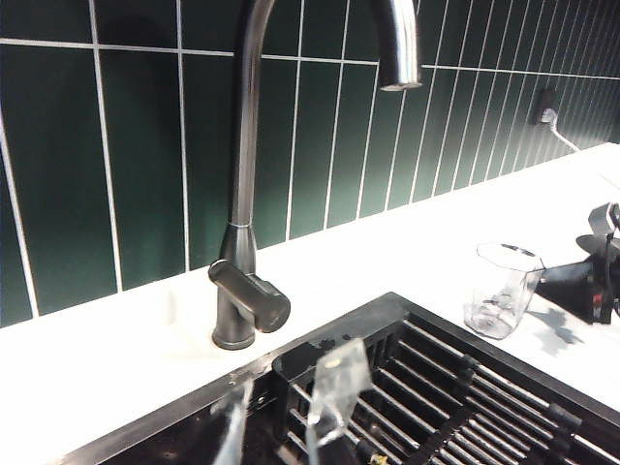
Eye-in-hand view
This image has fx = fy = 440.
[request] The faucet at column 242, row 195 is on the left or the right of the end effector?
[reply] left
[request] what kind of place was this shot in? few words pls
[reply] at a kitchen sink
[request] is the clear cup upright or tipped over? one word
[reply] upright
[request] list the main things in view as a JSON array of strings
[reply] ["faucet", "sink", "black rack", "clear cup", "white countertop", "green tiled wall", "plug with white cable", "clear gripper fingertips", "black device at right edge"]
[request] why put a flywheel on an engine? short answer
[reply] to smooth out its rotation
